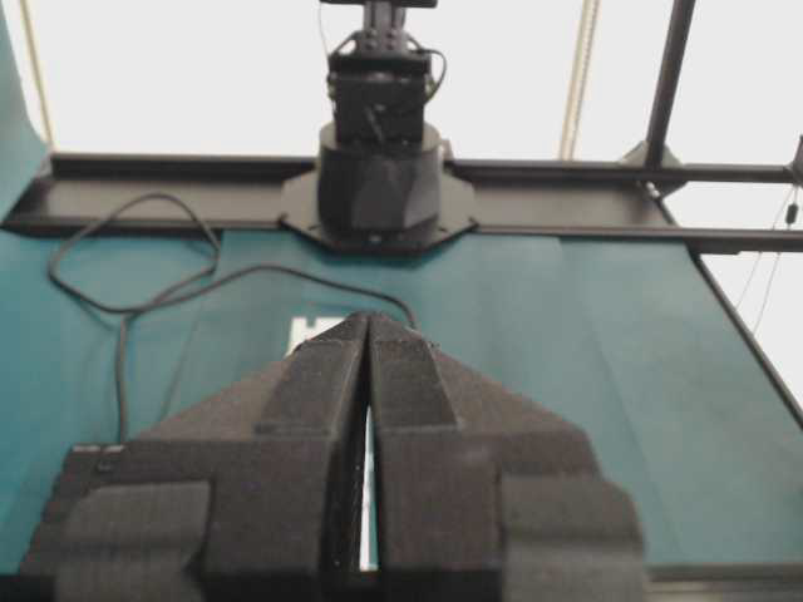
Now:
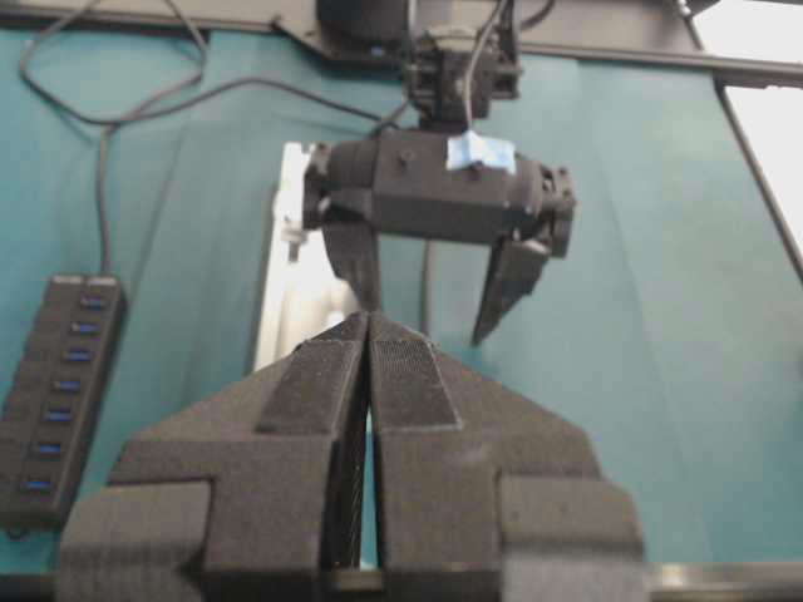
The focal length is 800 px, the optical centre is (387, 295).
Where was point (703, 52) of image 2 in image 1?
[674, 226]
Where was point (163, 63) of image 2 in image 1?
[179, 259]
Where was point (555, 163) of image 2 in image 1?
[546, 326]
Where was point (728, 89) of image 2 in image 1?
[703, 257]
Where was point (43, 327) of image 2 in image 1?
[61, 495]
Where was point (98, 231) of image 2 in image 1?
[116, 406]
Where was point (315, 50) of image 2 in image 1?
[317, 240]
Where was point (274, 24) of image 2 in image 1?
[280, 221]
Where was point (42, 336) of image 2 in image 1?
[59, 503]
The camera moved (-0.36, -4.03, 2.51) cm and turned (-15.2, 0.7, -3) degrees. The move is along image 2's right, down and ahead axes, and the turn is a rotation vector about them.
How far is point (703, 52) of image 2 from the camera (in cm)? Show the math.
In image 1: (674, 226)
Lens distortion: small
Without the rotation = (674, 226) rotated by (15.2, -0.7, 3) degrees = (688, 19)
Parallax in y = 19 - 52 = -33 px
Pixels from centre = 19 - 295 = -276 px
Depth = (focal length * move down - pixels from centre * move ahead) / parallax = (800 * (-4.03) - (-276) * 2.51) / (-33) = (-3224 - (-692.76)) / (-33) = -2531.24 / (-33) = 76.7 cm
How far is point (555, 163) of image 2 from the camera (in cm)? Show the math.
In image 1: (546, 326)
Lens distortion: small
Without the rotation = (546, 326) rotated by (15.2, -0.7, 3) degrees = (543, 119)
Parallax in y = 119 - 163 = -44 px
Pixels from centre = 119 - 295 = -176 px
Depth = (focal length * move down - pixels from centre * move ahead) / parallax = (800 * (-4.03) - (-176) * 2.51) / (-44) = (-3224 - (-441.76)) / (-44) = -2782.24 / (-44) = 63.2 cm
